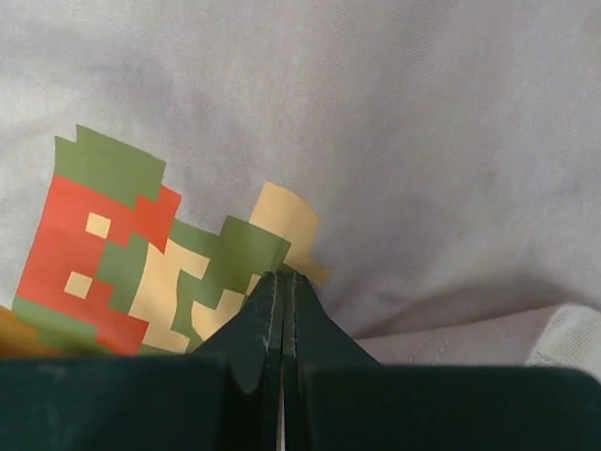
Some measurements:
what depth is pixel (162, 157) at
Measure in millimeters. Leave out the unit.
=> 152
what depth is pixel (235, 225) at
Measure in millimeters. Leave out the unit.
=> 157
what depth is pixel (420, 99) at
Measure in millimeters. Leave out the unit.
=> 140
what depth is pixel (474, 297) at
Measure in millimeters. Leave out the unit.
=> 151
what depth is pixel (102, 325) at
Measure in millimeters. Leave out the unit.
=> 171
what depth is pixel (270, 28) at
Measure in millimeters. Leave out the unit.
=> 140
